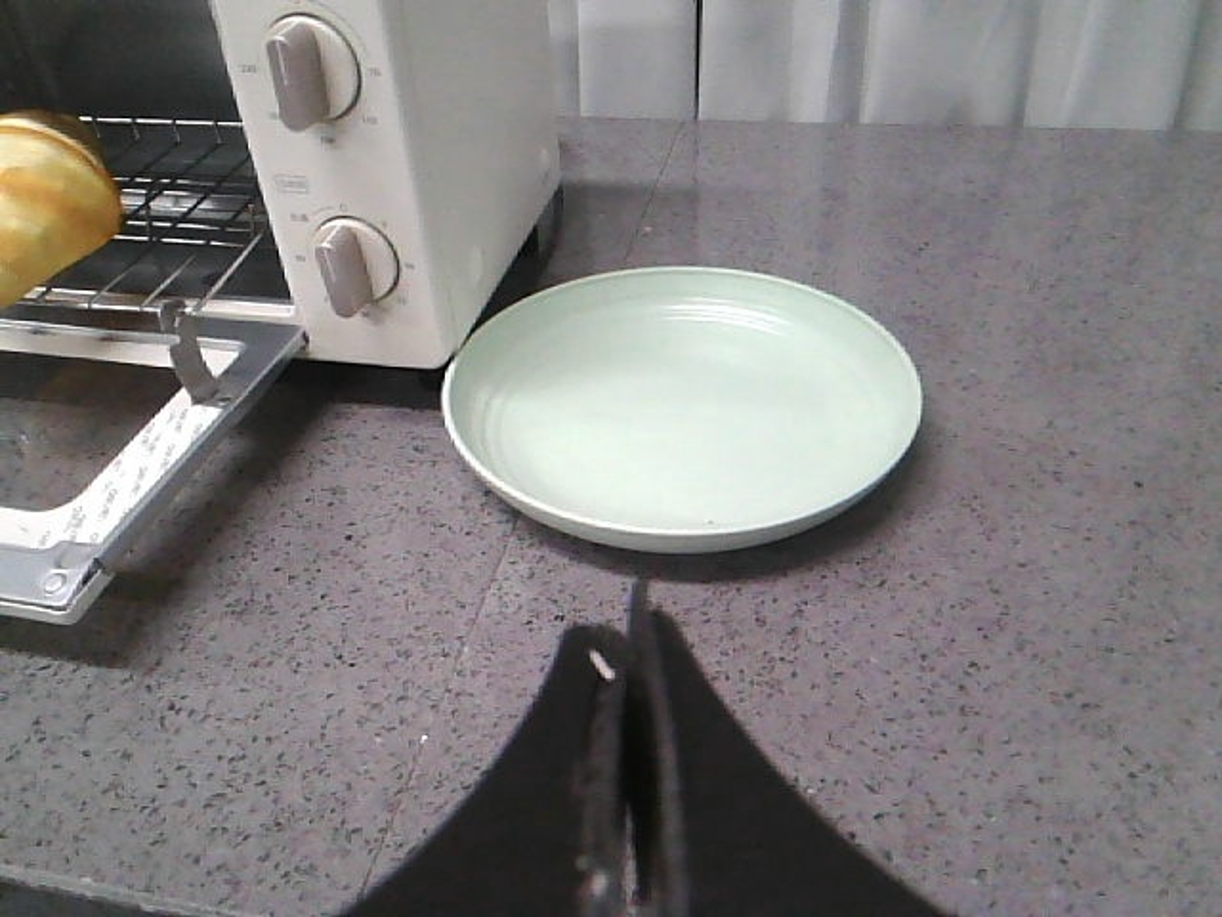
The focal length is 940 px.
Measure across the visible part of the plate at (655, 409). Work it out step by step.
True span ≈ 18.6 cm
Edges: (443, 410), (919, 410)
Apparent span = 919 − 443 = 476 px
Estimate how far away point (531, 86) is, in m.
0.48
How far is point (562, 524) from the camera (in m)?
0.33
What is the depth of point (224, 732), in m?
0.29
